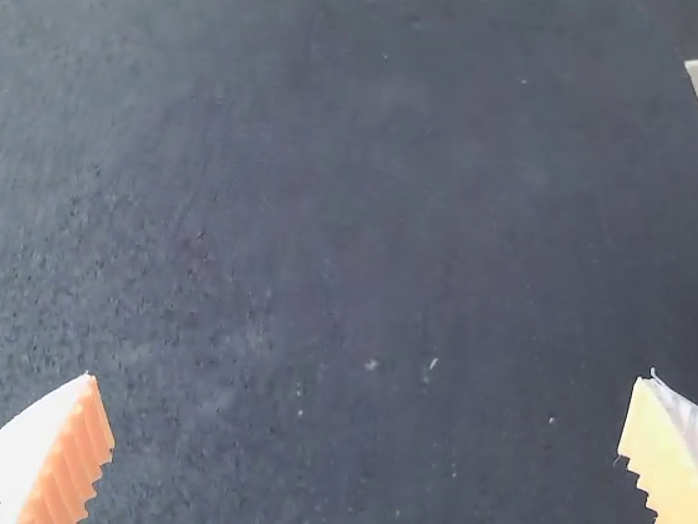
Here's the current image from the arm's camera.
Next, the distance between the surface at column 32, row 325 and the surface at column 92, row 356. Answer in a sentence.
Between the surface at column 32, row 325 and the surface at column 92, row 356, the distance is 1.6 in.
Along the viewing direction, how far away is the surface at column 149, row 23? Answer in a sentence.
The z-distance from the camera to the surface at column 149, row 23 is 15.0 in.
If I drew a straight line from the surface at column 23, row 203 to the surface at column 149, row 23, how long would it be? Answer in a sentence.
The 3D distance between the surface at column 23, row 203 and the surface at column 149, row 23 comes to 5.3 in.
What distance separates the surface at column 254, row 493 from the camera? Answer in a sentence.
The surface at column 254, row 493 sits 10.8 in from the camera.
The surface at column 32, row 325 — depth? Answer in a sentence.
In this image, the depth of the surface at column 32, row 325 is roughly 12.3 in.
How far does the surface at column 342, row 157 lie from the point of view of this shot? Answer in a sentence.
The distance from the camera to the surface at column 342, row 157 comes out to 13.0 in.
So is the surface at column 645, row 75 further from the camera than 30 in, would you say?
No
